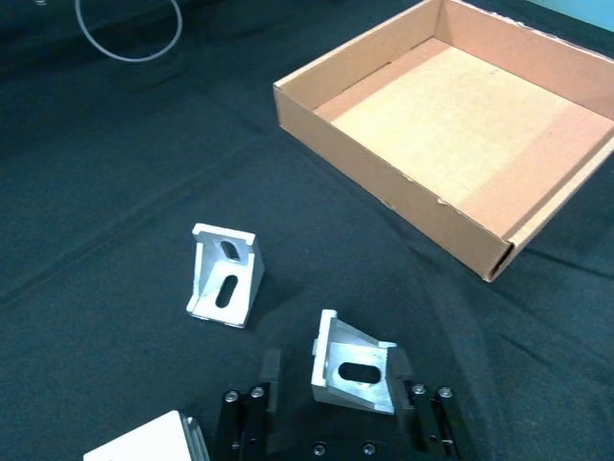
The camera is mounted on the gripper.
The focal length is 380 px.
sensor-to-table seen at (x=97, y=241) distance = 256 mm
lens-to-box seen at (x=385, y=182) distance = 249 mm
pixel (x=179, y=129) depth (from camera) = 318 mm
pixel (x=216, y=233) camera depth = 208 mm
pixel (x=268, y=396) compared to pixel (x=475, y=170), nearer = Pixel (x=268, y=396)
